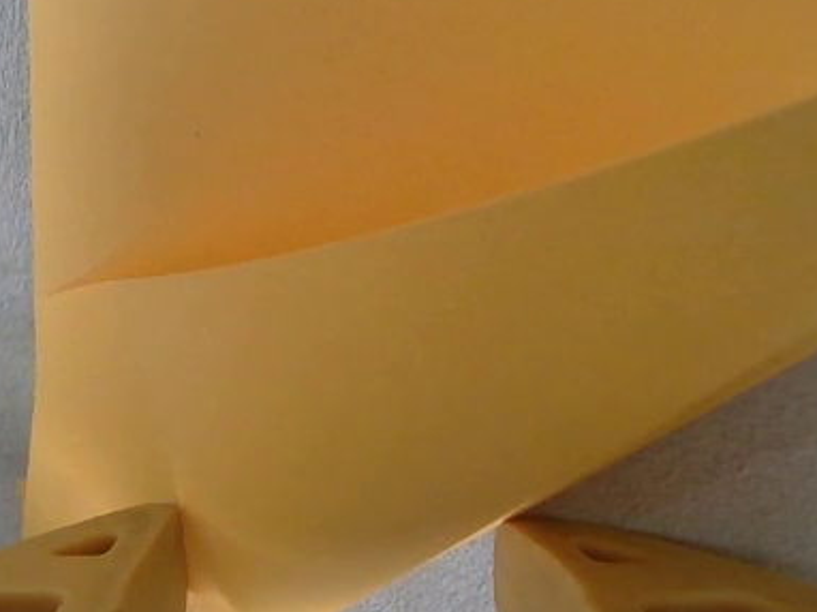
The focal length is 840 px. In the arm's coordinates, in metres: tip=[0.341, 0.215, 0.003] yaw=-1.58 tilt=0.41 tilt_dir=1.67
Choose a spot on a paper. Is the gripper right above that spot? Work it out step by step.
Paper: at (473, 135)
Where the gripper would land: (358, 540)
Error right in the image ≈ 0.010 m
Error up in the image ≈ 0.050 m
Image right, in the arm's axes = (cos(yaw), sin(yaw)) = (cos(-1.58), sin(-1.58)) = (-0.009, -1.000)
Image up, in the arm's axes = (-sin(yaw), cos(yaw)) = (1.000, -0.009)
Move = error right × image right + error up × image up = 0.010 × (-0.009, -1.000) + 0.050 × (1.000, -0.009) = (0.050, -0.010) m
New position = tip + move = (0.341, 0.215) + (0.050, -0.010) = (0.391, 0.205) m
Distance to move = √(0.050² + (-0.010)²) = 0.051 m
Lined up (within 0.02 m)? 0.051 ≥ 0.02, so no
